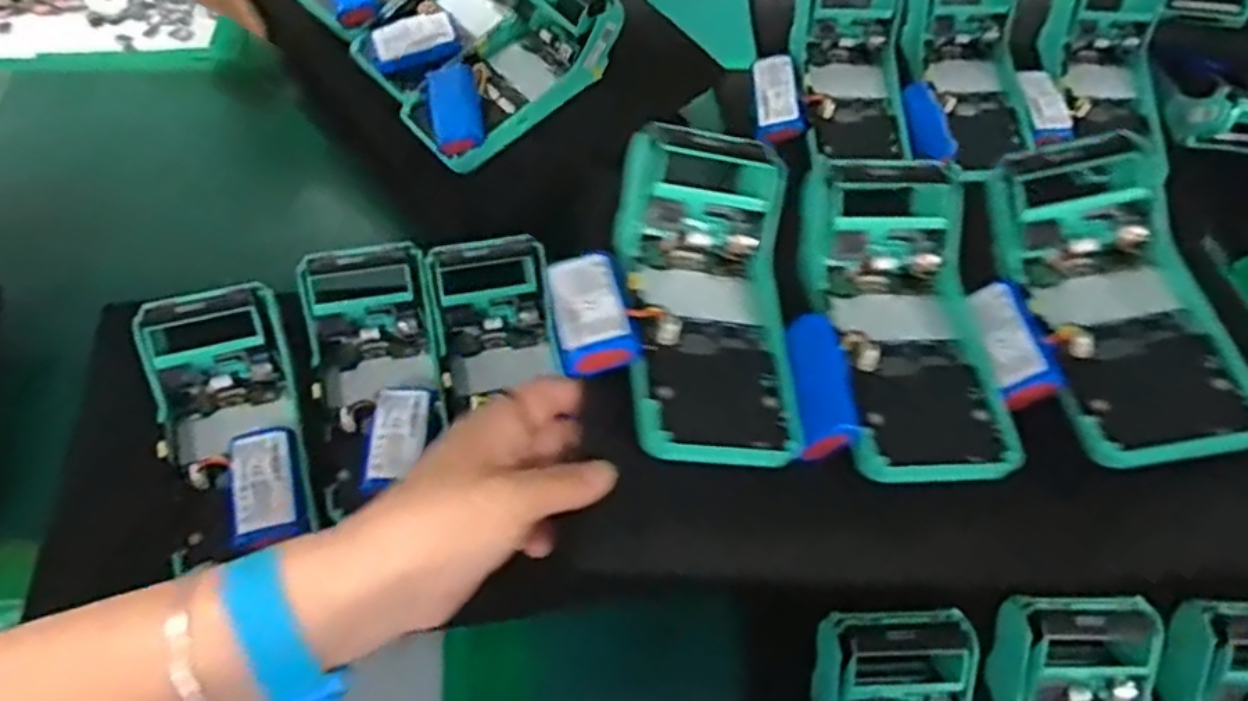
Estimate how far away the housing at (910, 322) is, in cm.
41.0
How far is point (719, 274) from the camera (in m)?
0.373
